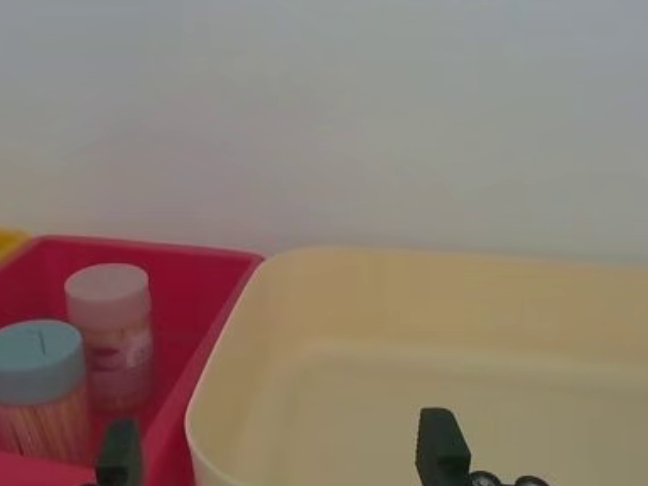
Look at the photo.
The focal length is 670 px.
Give the depth of the cream tub at x=466, y=367 relative to the camera. (in cm) Approx. 48.3 centimeters
What's the camera's distance to the point at x=319, y=340? (in cm) Approx. 49.0 centimeters
How far back from the lens is the point at x=596, y=75? (in cm) Approx. 48.1 centimeters
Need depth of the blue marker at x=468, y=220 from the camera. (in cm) I can't answer that: there isn't a blue marker in the photo.
